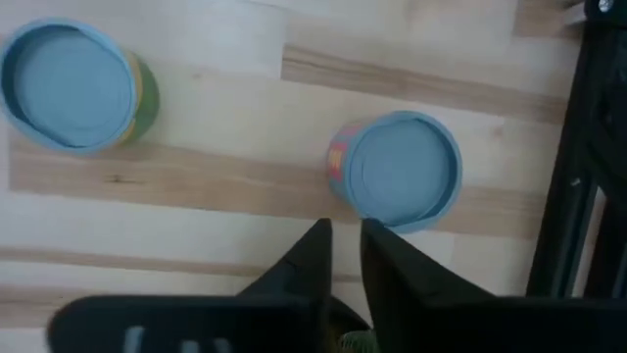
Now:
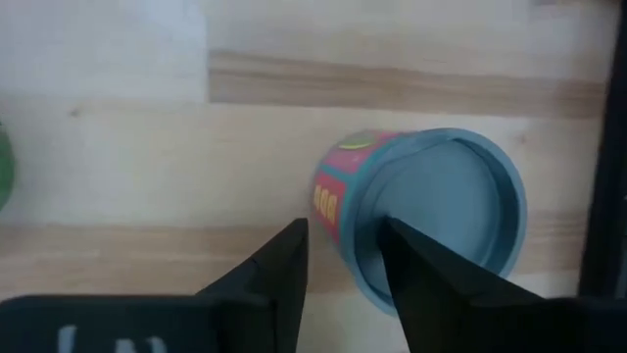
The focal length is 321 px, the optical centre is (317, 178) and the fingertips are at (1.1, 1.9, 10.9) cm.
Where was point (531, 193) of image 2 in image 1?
[504, 175]
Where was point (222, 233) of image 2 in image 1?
[272, 167]
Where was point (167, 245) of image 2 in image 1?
[237, 170]
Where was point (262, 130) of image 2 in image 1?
[309, 102]
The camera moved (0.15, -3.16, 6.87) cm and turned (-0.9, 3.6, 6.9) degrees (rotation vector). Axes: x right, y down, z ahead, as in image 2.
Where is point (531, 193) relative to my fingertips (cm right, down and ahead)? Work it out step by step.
In image 1: (504, 175)
Lens distortion: small
With the camera's turn undone = (504, 175) rotated by (0.9, -3.6, -6.9) degrees = (476, 150)
Disparity in x = 476 − 531 = -55 px
Pixels from centre = 476 − 317 = 159 px
Depth = (focal length × move right − pixels from centre × move ahead) / disparity = (321 × 0.15 − 159 × 6.87) / (-55) = (48.15 − 1092.33) / (-55) = -1044.18 / (-55) = 19.0 cm
Right of the camera = (x − centre x) × depth / focal length = (531 − 317) × 19.0 / 321 = 12.7 cm
Down from the camera = (y − centre y) × depth / focal length = (193 − 178) × 19.0 / 321 = 0.9 cm
Offset = (right, down, depth) − fingertips = (12.7, 0.9, 19.0) − (1.1, 1.9, 10.9) = (11.6, -1.0, 8.1) cm
Between the fingers? no
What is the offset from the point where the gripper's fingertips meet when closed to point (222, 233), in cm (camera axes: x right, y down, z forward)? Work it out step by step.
In image 1: (272, 167)
Lens distortion: small
With the camera's turn undone = (272, 167) rotated by (0.9, -3.6, -6.9) degrees = (250, 169)
Disparity in y = 169 − 233 = -64 px
Pixels from centre = 169 − 178 = -9 px
Depth = (focal length × move down − pixels from centre × move ahead) / disparity = (321 × (-3.16) − (-9) × 6.87) / (-64) = (-1014.36 − (-61.83)) / (-64) = -952.53 / (-64) = 14.9 cm
Right of the camera = (x − centre x) × depth / focal length = (222 − 317) × 14.9 / 321 = -4.4 cm
Down from the camera = (y − centre y) × depth / focal length = (233 − 178) × 14.9 / 321 = 2.6 cm
Offset = (right, down, depth) − fingertips = (-4.4, 2.6, 14.9) − (1.1, 1.9, 10.9) = (-5.5, 0.7, 4.0) cm
Between the fingers? no
